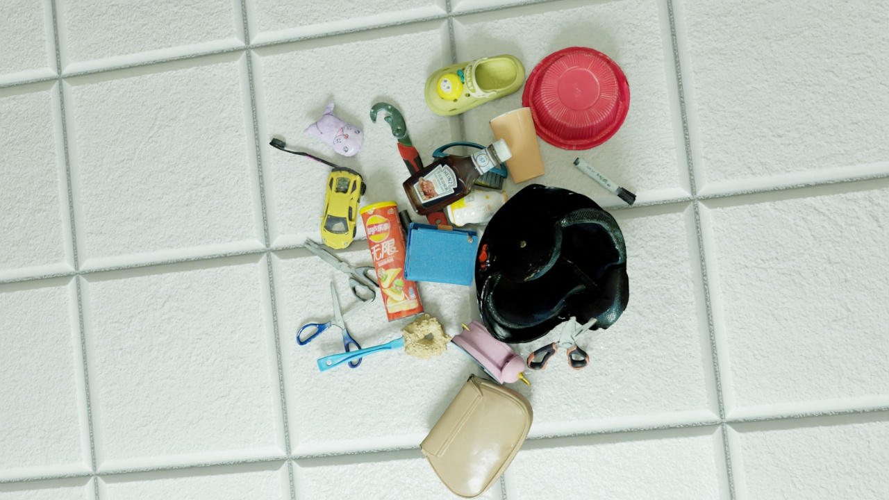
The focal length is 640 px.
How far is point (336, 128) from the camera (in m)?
1.183
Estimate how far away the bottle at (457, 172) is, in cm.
111.6
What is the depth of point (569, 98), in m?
1.108
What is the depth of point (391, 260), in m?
1.133
